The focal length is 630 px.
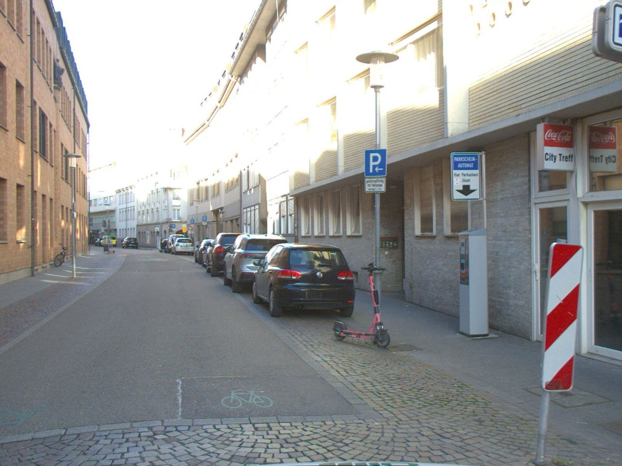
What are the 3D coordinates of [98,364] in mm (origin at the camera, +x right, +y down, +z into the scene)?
(-2642, 1557, 7951)

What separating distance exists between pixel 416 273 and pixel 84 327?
290 inches

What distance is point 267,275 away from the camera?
46.3ft

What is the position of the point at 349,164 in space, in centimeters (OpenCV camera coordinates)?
(110, -186, 1789)

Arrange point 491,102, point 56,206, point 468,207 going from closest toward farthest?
point 491,102, point 468,207, point 56,206

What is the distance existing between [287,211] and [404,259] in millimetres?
10836

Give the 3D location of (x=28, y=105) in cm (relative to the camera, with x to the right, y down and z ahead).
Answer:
(-1147, -497, 2599)

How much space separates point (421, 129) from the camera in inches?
521

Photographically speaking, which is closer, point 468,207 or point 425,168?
point 468,207

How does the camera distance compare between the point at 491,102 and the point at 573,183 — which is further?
the point at 491,102

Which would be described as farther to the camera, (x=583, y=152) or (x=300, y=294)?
(x=300, y=294)

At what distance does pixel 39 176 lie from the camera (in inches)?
1003

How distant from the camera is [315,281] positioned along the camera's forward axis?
1254 centimetres

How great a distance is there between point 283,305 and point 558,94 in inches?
260

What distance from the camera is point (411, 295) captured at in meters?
15.1

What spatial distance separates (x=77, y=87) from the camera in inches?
1907

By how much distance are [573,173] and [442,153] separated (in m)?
3.68

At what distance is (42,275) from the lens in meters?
27.3

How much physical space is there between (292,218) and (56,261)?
14.8 meters

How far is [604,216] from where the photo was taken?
820cm

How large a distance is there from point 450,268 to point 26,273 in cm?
1879

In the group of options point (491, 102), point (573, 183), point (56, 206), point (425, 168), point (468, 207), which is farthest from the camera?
point (56, 206)

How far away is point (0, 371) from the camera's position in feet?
25.5
